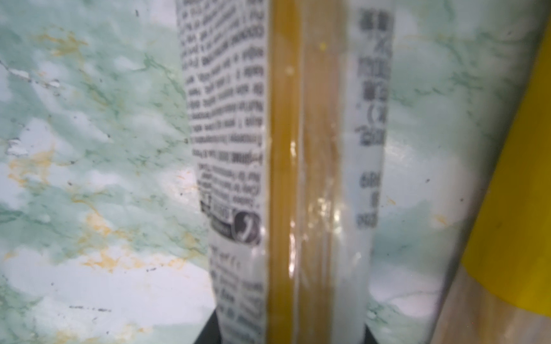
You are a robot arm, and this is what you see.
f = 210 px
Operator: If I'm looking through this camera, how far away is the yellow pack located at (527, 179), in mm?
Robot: ~76 mm
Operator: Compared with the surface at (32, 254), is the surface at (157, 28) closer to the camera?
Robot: yes
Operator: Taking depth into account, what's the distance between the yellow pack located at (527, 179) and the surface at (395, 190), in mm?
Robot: ~42 mm
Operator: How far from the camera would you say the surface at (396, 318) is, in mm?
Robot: ~113 mm
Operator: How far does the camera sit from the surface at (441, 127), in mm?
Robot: ~91 mm
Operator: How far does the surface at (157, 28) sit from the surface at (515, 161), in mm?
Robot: ~152 mm
